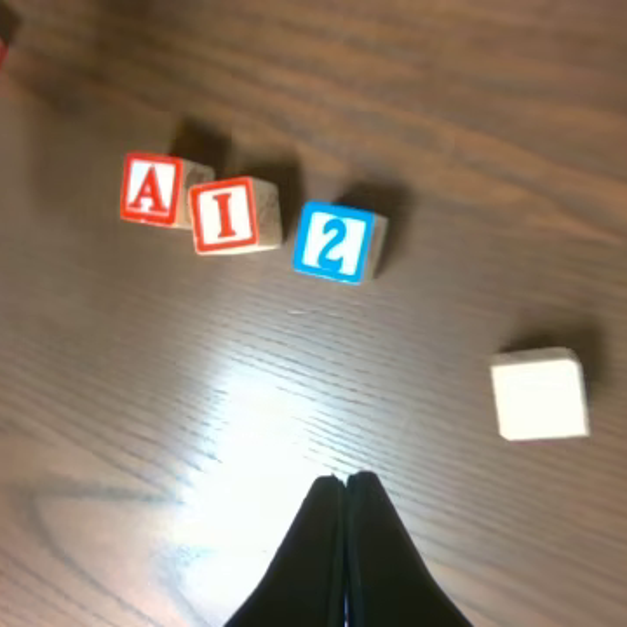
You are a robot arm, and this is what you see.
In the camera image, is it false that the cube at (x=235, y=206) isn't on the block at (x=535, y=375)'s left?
Yes
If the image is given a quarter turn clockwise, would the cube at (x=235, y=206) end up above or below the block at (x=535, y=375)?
Above
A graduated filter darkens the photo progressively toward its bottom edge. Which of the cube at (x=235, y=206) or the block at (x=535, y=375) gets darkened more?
The block
